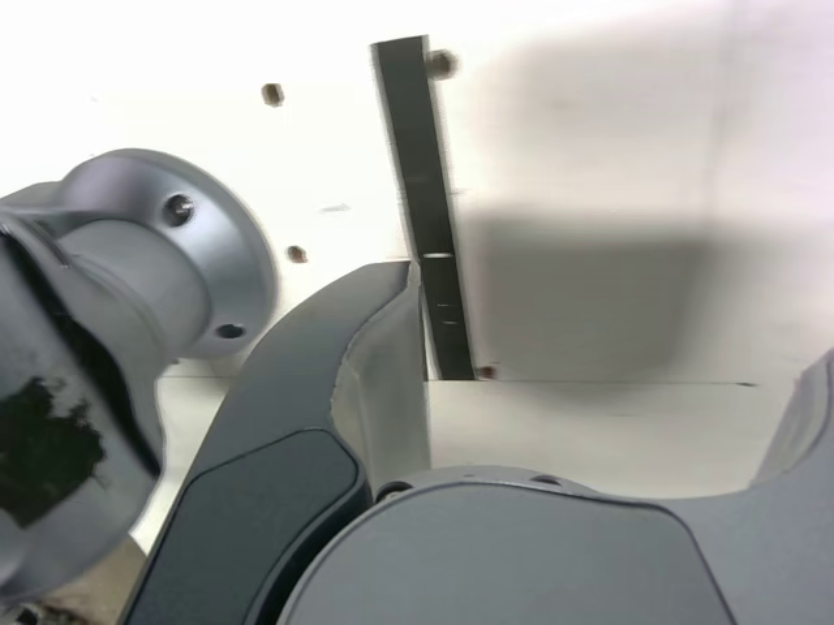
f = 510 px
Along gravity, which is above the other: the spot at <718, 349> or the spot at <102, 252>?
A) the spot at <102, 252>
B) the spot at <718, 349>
A)
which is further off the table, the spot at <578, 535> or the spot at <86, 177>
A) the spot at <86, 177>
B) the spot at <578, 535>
B)
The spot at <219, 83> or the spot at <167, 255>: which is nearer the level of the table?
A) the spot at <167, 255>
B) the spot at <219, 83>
B)
